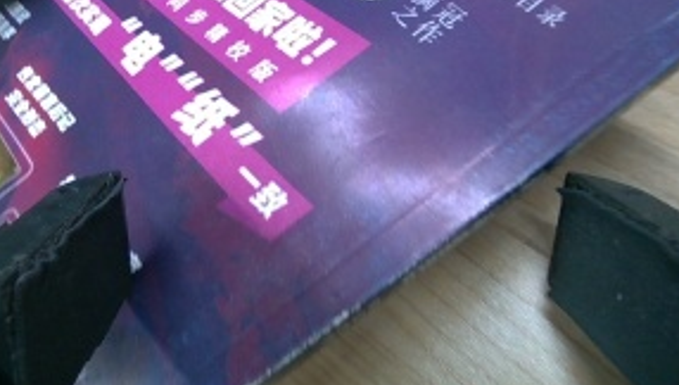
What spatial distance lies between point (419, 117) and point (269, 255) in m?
0.038

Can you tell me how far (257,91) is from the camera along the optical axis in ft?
0.360

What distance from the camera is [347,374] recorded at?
0.114 meters

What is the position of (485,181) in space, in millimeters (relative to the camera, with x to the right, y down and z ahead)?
(24, -2, 89)

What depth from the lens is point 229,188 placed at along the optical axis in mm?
102

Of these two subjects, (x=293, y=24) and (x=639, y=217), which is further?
(x=293, y=24)

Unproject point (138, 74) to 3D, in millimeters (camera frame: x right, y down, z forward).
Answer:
(-49, -29, 121)

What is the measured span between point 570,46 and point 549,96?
1.1 cm

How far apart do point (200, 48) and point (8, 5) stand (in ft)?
0.257

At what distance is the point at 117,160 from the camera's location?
10.5 centimetres

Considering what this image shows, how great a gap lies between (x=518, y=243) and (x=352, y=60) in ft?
0.175

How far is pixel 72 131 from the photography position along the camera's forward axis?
12.0 cm

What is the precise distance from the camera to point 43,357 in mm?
62

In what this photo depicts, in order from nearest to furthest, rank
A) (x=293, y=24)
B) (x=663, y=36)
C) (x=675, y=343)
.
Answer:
(x=675, y=343) < (x=663, y=36) < (x=293, y=24)

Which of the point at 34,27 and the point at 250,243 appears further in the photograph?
the point at 34,27

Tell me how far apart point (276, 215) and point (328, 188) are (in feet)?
0.036

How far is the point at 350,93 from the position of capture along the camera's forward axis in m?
0.103

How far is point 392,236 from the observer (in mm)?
90

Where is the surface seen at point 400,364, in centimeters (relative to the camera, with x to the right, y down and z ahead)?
(1.3, 3.6, 11.3)

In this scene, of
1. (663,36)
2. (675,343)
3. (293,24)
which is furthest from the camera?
(293,24)

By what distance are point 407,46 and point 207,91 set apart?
45 mm

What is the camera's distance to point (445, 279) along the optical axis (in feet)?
0.384

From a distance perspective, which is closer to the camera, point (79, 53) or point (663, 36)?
point (663, 36)
